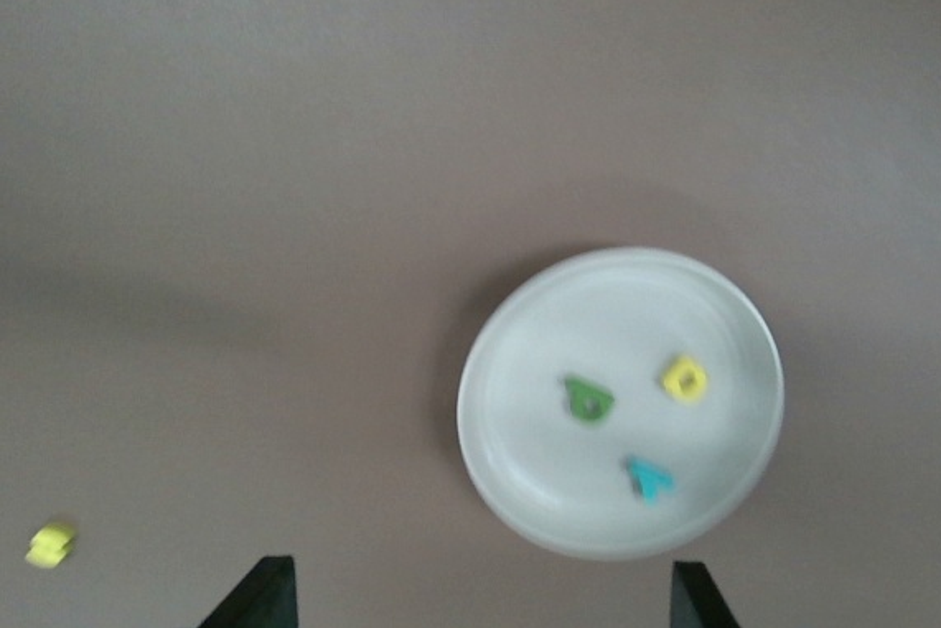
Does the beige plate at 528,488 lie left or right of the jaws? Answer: Right
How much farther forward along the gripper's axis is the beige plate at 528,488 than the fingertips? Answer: 24.1 centimetres
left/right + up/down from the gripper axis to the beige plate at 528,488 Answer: Right: 1.1 centimetres / down: 6.3 centimetres
